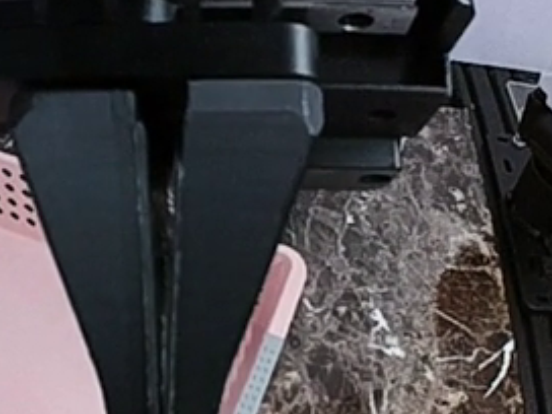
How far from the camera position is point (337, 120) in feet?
0.439

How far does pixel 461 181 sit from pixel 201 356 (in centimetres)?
54.8

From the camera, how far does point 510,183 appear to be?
2.013ft

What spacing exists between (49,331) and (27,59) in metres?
0.401

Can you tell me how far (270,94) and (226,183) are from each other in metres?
0.015

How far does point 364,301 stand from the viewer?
52.3 cm

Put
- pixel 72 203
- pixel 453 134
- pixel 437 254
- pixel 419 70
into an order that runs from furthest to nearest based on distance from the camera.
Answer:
pixel 453 134 > pixel 437 254 > pixel 419 70 > pixel 72 203

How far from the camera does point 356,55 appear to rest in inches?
4.76

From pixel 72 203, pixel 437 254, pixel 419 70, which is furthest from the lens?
pixel 437 254

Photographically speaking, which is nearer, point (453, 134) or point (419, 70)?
point (419, 70)

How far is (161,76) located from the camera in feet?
0.327

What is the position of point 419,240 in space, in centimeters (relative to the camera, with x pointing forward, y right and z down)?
(56.8, 11.8, 2.7)

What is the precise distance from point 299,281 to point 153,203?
327 millimetres

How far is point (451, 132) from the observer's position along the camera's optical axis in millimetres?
662

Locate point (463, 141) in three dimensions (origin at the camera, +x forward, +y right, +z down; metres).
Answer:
(0.657, 0.182, -0.062)

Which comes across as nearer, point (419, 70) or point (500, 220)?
point (419, 70)

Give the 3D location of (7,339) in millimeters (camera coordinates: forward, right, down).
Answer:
(455, -186, 94)

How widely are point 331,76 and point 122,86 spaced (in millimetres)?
38

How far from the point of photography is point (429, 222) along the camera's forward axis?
584 mm

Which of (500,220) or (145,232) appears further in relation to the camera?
(500,220)

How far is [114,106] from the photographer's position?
99 mm

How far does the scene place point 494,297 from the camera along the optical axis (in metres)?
0.540

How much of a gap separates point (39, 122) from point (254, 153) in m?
0.032
